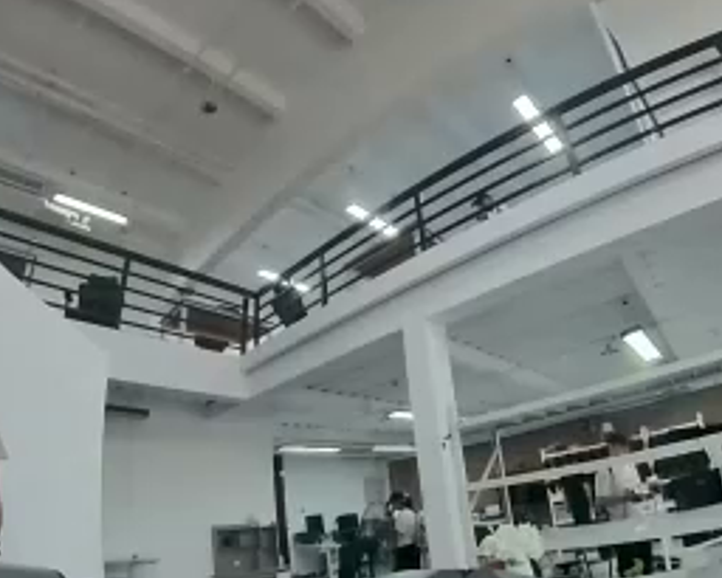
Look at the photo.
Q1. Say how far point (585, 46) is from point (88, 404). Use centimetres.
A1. About 612.0 centimetres, straight-line.

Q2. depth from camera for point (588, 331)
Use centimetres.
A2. Estimated at 392.5 centimetres.

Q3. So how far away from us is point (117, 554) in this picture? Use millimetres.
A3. I'd estimate 3970 millimetres.

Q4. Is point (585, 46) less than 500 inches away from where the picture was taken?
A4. yep

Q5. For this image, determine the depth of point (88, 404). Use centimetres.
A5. The camera is 229.7 centimetres from point (88, 404).

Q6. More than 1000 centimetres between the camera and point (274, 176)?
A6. nope

